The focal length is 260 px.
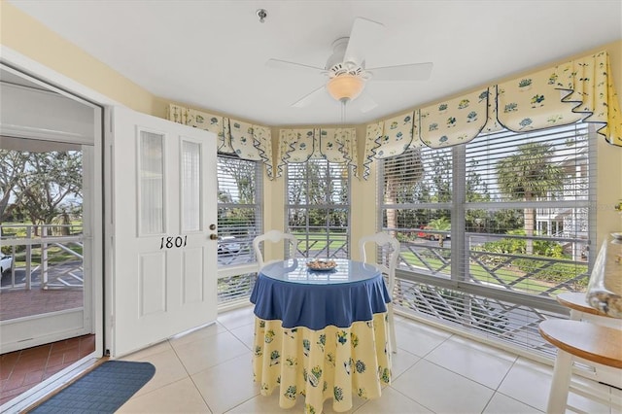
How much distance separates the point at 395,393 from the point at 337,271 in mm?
895

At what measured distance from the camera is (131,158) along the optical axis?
2.29 m

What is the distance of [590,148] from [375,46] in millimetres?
1797

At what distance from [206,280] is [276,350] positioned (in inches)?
53.8

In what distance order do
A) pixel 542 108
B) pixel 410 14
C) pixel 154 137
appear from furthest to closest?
pixel 154 137 → pixel 542 108 → pixel 410 14

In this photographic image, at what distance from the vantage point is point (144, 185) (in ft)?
7.89

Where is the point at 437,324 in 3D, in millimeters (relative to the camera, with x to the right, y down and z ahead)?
(1333, 1231, 2777)

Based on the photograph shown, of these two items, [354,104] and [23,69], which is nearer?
[23,69]

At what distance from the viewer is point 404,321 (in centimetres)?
295

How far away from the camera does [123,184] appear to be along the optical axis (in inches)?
88.0

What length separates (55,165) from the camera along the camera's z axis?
254 cm

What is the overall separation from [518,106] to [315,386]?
260cm

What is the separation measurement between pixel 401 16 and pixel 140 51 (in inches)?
71.8

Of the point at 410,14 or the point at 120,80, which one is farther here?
the point at 120,80

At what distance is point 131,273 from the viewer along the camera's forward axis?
2283 millimetres

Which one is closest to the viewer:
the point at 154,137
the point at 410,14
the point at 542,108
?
the point at 410,14

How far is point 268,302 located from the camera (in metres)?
1.73

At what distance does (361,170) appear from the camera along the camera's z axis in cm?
345

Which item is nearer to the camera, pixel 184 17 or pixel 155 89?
pixel 184 17

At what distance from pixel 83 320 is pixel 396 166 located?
12.3ft

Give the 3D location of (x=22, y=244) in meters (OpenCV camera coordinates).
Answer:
(-2.66, 0.35, 2.44)

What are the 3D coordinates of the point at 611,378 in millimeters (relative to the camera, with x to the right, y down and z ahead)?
(2088, 1191, 1834)

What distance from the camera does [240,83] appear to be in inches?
94.3
